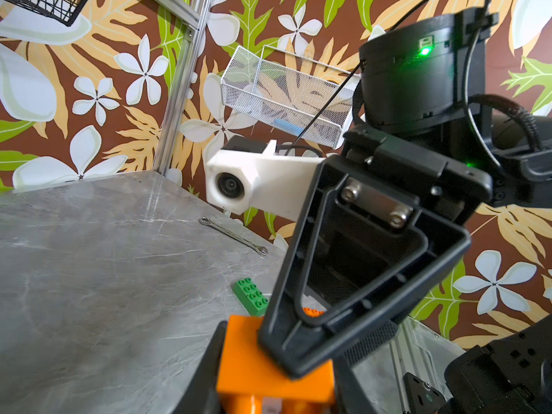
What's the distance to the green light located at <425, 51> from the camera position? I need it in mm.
roughly 122 millimetres
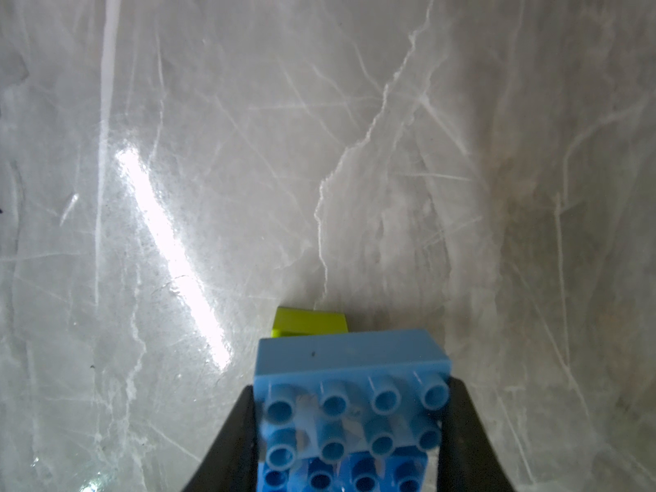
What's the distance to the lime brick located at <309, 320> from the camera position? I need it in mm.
roughly 120 millimetres
